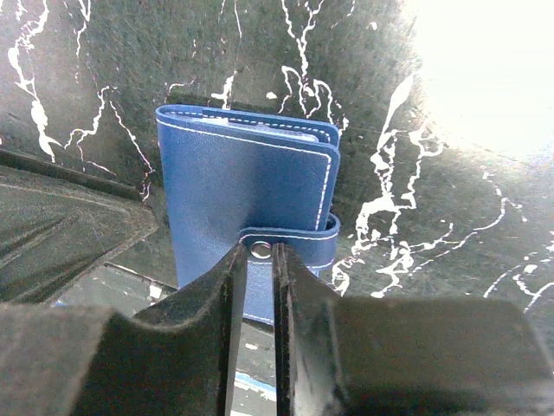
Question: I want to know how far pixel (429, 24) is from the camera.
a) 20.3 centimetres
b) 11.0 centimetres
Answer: b)

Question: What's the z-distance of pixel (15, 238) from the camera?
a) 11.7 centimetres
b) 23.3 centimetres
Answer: a)

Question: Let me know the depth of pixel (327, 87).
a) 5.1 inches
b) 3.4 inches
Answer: a)

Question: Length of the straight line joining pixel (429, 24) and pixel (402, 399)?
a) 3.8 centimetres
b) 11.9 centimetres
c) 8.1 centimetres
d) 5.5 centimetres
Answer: b)

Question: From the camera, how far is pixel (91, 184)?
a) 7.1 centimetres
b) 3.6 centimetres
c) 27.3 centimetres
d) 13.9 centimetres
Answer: d)

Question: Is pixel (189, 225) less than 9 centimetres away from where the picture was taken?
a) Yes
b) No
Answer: b)

